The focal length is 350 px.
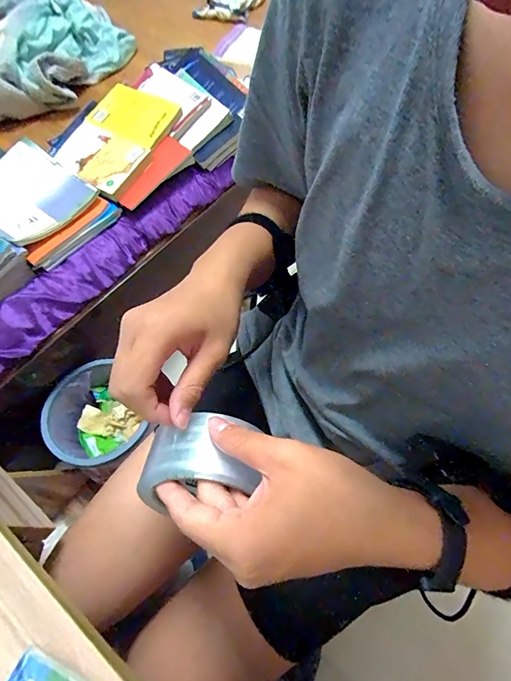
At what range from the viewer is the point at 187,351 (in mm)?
261

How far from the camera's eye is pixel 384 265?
0.254 metres

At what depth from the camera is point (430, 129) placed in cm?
19.3

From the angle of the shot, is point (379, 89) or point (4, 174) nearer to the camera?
point (379, 89)

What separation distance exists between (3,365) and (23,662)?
0.588 metres

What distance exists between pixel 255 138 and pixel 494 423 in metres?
0.332

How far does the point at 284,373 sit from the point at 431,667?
0.902m

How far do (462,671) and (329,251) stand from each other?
1.088 metres

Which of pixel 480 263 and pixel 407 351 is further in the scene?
pixel 407 351

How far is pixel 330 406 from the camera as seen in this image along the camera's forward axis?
371mm

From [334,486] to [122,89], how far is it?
3.653 ft

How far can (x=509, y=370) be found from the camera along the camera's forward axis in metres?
0.210

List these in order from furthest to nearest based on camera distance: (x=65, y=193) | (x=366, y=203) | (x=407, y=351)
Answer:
(x=65, y=193) > (x=407, y=351) > (x=366, y=203)

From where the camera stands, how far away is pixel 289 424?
41.5cm

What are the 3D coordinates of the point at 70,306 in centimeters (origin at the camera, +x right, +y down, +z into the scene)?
(-39.7, -7.4, 75.2)

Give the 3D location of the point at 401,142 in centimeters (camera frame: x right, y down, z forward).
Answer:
(8.7, -11.8, 20.9)

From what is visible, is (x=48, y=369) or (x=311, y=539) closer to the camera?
(x=311, y=539)

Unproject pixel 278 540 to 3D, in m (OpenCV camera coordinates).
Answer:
(0.012, 0.106, 0.185)

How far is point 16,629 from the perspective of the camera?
23.3cm

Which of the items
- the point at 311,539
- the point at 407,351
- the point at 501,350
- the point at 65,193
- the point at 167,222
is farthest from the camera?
the point at 167,222

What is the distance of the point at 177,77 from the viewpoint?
92.8 centimetres

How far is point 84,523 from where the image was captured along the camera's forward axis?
0.410m

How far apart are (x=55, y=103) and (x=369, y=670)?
1.709 meters
